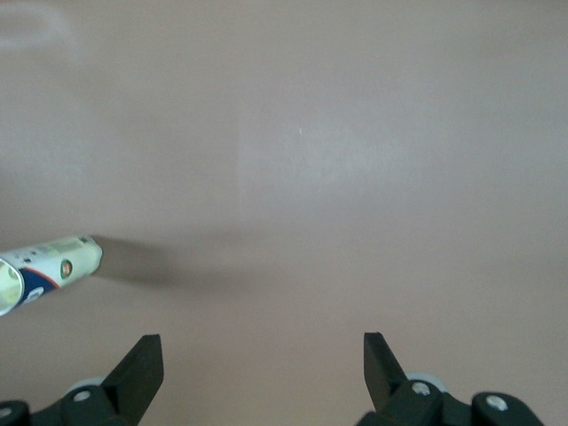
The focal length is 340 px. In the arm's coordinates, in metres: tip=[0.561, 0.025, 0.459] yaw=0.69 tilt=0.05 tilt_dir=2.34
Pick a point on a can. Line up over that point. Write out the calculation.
Can: at (38, 270)
Going straight down, the gripper lands at: (278, 229)
Error right in the picture ≈ -0.315 m
Error up in the picture ≈ -0.030 m
Picture right, in the arm's axes = (cos(yaw), sin(yaw)) = (cos(0.69), sin(0.69)) = (0.771, 0.637)
Picture up, in the arm's axes = (-sin(yaw), cos(yaw)) = (-0.637, 0.771)
Move = error right × picture right + error up × picture up = -0.315 × (0.771, 0.637) + (-0.030) × (-0.637, 0.771) = (-0.224, -0.224) m
Target = tip + move = (0.561, 0.025) + (-0.224, -0.224) = (0.337, -0.199) m
Distance to move = √((-0.224)² + (-0.224)²) = 0.317 m
Lined up before moving (within 0.02 m)? 0.317 ≥ 0.02, so no
